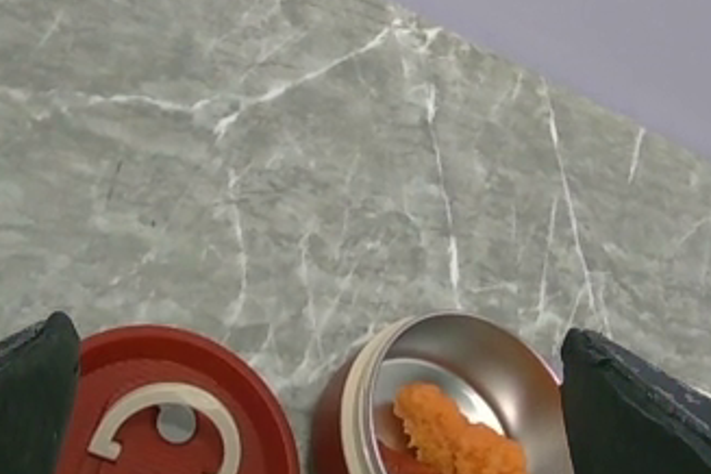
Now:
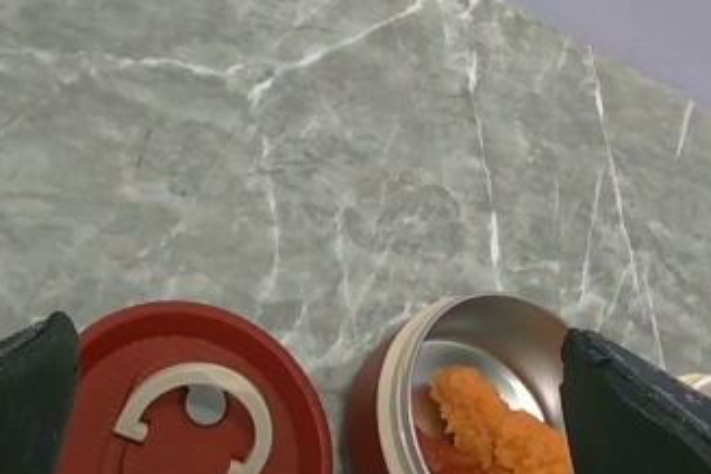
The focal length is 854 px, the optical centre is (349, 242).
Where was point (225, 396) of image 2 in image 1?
[195, 415]
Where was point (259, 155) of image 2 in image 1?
[226, 185]
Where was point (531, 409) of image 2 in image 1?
[490, 422]
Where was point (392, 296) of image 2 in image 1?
[356, 318]
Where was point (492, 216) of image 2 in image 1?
[451, 240]
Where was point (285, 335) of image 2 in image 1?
[253, 357]
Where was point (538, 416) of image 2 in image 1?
[497, 429]
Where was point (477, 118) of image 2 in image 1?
[435, 147]
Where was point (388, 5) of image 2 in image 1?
[348, 41]
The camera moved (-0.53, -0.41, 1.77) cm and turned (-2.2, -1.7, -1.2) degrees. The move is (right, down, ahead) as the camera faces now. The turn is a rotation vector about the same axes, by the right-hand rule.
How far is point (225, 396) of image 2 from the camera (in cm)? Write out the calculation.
Same point in image 1: (195, 415)
Lens distortion: small
Corrected for the turn = (195, 415) rotated by (2.2, 1.7, 1.2) degrees = (219, 377)
Shift in y = 377 - 396 = -19 px
Pixels from centre = 377 - 242 = 135 px
Depth = (focal length * move down - pixels from centre * move ahead) / shift = (854 * (-0.41) - 135 * 1.77) / (-19) = (-350.14 - 238.95) / (-19) = -589.09 / (-19) = 31.0 cm
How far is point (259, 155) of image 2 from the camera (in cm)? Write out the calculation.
Same point in image 1: (226, 185)
Lens distortion: small
Corrected for the turn = (226, 185) rotated by (2.2, 1.7, 1.2) degrees = (253, 150)
Shift in x = 253 - 259 = -6 px, too small to triangulate
Estimated depth ~ 40.1 cm
